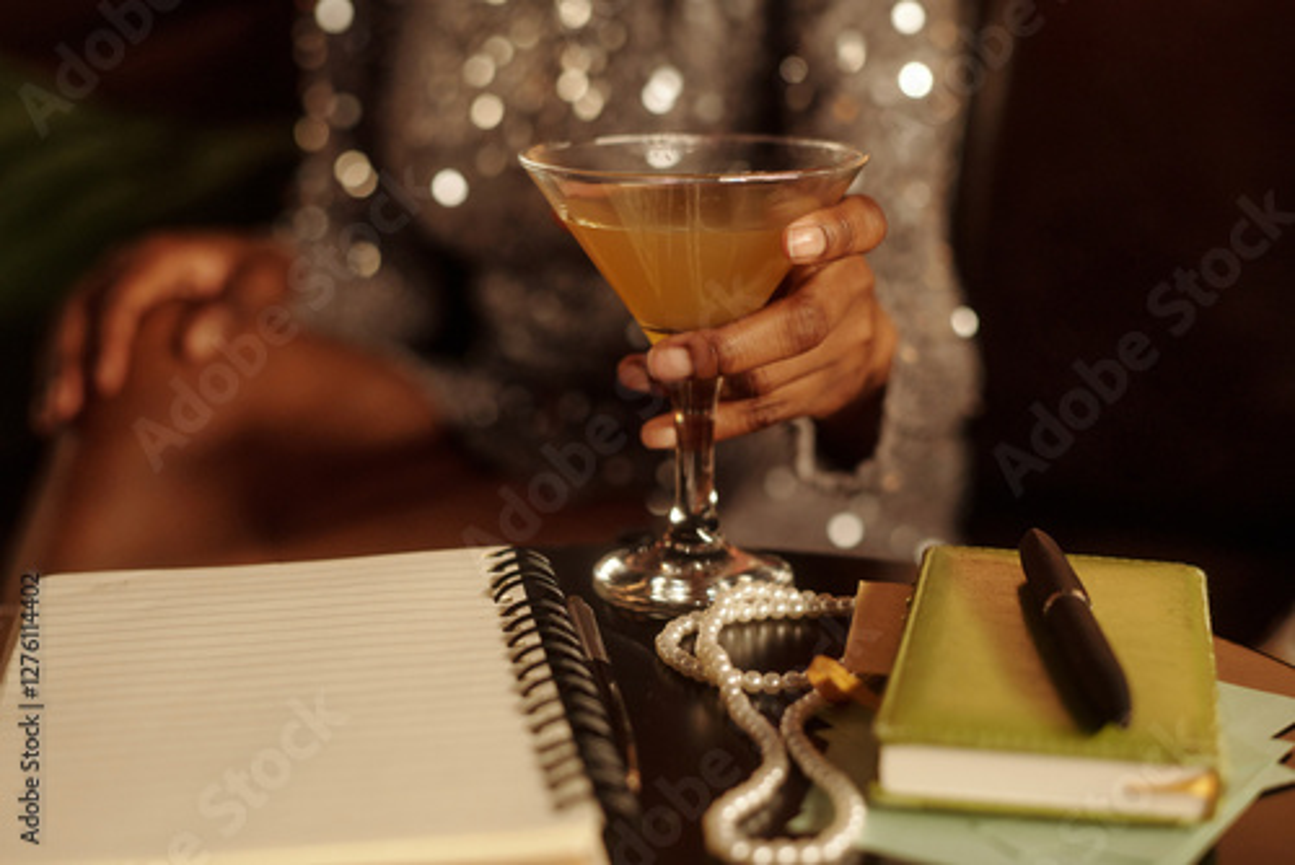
**Question:** Would you mind estimating how wide the black pen at (1073, 630) is? Measure in millimetres.
**Answer:** 15mm

**Question:** How long is the glass base in actual size?
1. 74mm
2. 26mm
3. 44mm
4. 16mm
**Answer:** 1

**Question:** Does the green notebook at (1021, 713) fit in 68mm of space side to side?
1. Yes
2. No
**Answer:** 2

**Question:** From where this photo was taken, how far away is the green notebook at (1021, 713)?
1. 289mm
2. 147mm
3. 1117mm
4. 568mm
**Answer:** 4

**Question:** Which is nearer to us in this shot, the black pen at (1073, 630) or the glass base?
1. the glass base
2. the black pen
**Answer:** 2

**Question:** If you stretched a string from the glass base at (679, 576) straight to the green notebook at (1021, 713), how long would it be?
1. 211mm
2. 379mm
**Answer:** 1

